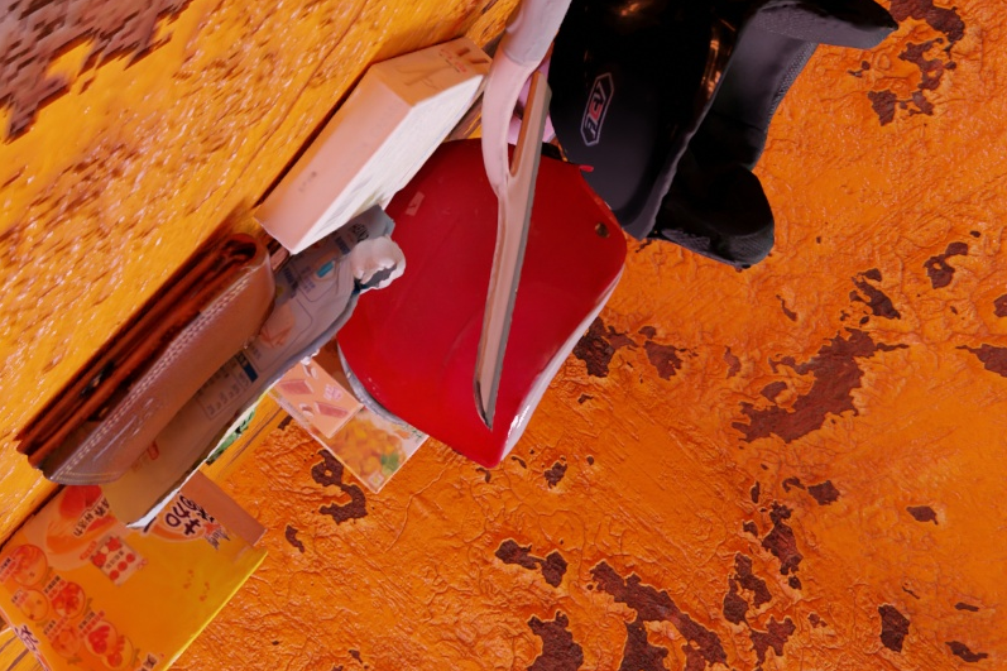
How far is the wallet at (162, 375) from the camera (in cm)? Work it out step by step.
Opposite edges: (267, 252), (46, 478)
True size ≈ 13.4 cm
Size in pixels = √((267 - 46)² + (478 - 252)²) = 316 px
Focal length ≈ 1160 px
Distance = focal length · true size / size in pixels = 1160 · 13.4 / 316 = 49.2 cm
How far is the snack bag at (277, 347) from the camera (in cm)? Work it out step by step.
Opposite edges: (107, 501), (392, 220)
True size ≈ 19.9 cm
Size in pixels = √((392 - 107)² + (501 - 220)²) = 400 px
Distance = focal length · true size / size in pixels = 1160 · 19.9 / 400 = 57.7 cm
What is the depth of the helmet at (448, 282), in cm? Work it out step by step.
Opposite edges: (557, 159), (394, 416)
True size ≈ 20.6 cm
Size in pixels = √((557 - 394)² + (416 - 159)²) = 304 px
Distance = focal length · true size / size in pixels = 1160 · 20.6 / 304 = 78.6 cm
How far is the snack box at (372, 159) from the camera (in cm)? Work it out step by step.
Opposite edges: (464, 38), (291, 254)
True size ≈ 12.7 cm
Size in pixels = √((464 - 291)² + (254 - 38)²) = 277 px
Distance = focal length · true size / size in pixels = 1160 · 12.7 / 277 = 53.2 cm
